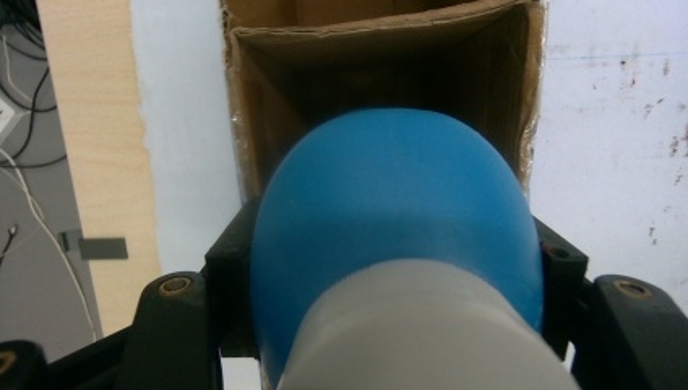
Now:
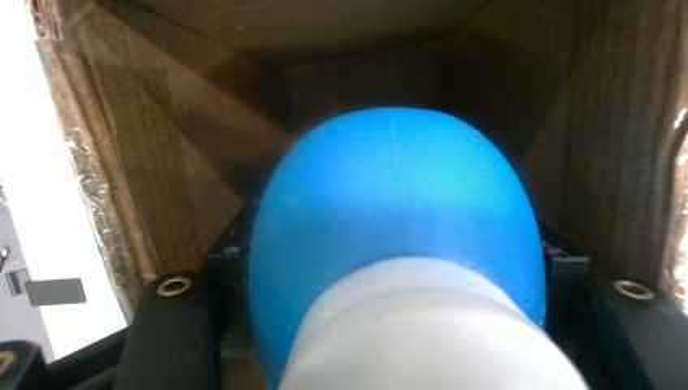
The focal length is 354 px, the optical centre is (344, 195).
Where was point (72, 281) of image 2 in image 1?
[117, 240]
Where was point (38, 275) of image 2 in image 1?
[89, 233]
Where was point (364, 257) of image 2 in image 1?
moved
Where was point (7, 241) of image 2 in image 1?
[65, 203]
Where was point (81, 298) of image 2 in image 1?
[124, 255]
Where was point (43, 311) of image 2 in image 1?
[90, 264]
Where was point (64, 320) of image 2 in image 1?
[107, 274]
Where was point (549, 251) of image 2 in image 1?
on the gripper
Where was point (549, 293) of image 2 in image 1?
on the gripper
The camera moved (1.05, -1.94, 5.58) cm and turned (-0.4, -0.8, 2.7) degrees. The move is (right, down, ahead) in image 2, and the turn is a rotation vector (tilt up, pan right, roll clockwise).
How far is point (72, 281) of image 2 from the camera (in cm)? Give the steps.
In image 1: (117, 240)
Lens distortion: small
With the camera's turn undone = (117, 240) rotated by (0.4, 0.8, -2.7) degrees = (126, 248)
Shift in x = 126 - 72 = 54 px
Pixels from centre = 126 - 344 = -218 px
Depth = (focal length * move right - pixels from centre * move ahead) / shift = (354 * 1.05 - (-218) * 5.58) / 54 = (371.7 - (-1216.44)) / 54 = 1588.14 / 54 = 29.4 cm
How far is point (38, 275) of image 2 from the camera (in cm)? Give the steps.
In image 1: (89, 233)
Lens distortion: small
With the camera's turn undone = (89, 233) rotated by (0.4, 0.8, -2.7) degrees = (99, 242)
Shift in x = 99 - 38 = 61 px
Pixels from centre = 99 - 344 = -245 px
Depth = (focal length * move right - pixels from centre * move ahead) / shift = (354 * 1.05 - (-245) * 5.58) / 61 = (371.7 - (-1367.1)) / 61 = 1738.8 / 61 = 28.5 cm
